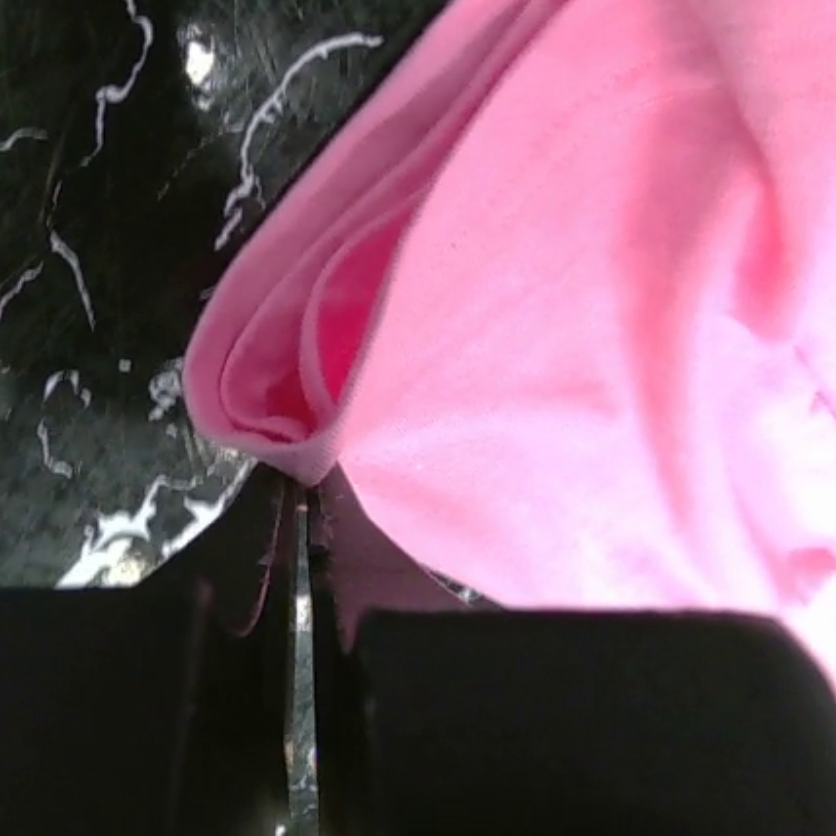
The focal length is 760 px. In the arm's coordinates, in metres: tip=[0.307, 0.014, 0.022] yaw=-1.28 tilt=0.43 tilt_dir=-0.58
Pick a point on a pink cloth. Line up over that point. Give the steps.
Pink cloth: pixel (592, 299)
Where the gripper would land: (305, 473)
Offset right in the image ≈ 0.061 m
Offset up in the image ≈ 0.027 m
Image right, in the arm's axes = (cos(yaw), sin(yaw)) = (cos(-1.28), sin(-1.28)) = (0.287, -0.958)
Image up, in the arm's axes = (-sin(yaw), cos(yaw)) = (0.958, 0.287)
Move = offset right × image right + offset up × image up = 0.061 × (0.287, -0.958) + 0.027 × (0.958, 0.287) = (0.043, -0.051) m
New position = tip + move = (0.307, 0.014) + (0.043, -0.051) = (0.350, -0.037) m
Length of the move = √(0.043² + (-0.051)²) = 0.067 m
Lined up already (within 0.02 m)? 0.067 ≥ 0.02, so no
